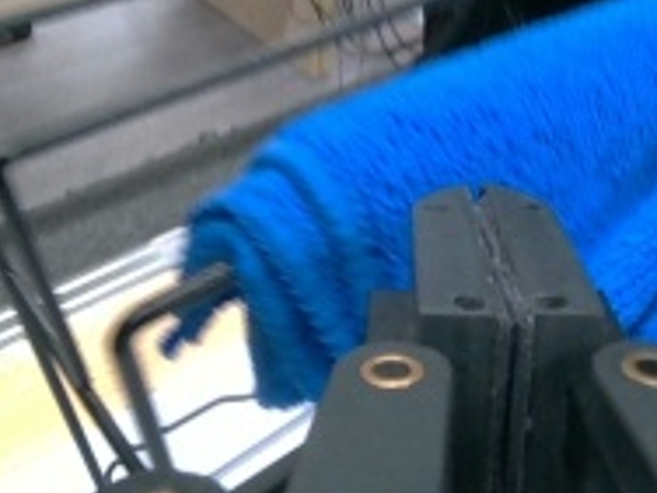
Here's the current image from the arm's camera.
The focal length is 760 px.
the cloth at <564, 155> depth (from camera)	143 mm
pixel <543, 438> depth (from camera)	80 mm
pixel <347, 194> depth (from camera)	128 mm
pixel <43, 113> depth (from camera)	1699 mm
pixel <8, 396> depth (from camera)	449 mm
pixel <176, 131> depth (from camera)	1653 mm
